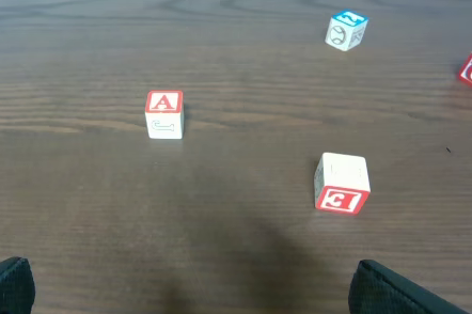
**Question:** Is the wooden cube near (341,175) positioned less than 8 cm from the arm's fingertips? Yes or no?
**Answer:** no

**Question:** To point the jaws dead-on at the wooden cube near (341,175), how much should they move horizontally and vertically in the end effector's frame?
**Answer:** right by 10.5 cm / down by 4.6 cm

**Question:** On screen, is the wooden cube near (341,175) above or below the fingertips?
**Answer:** above

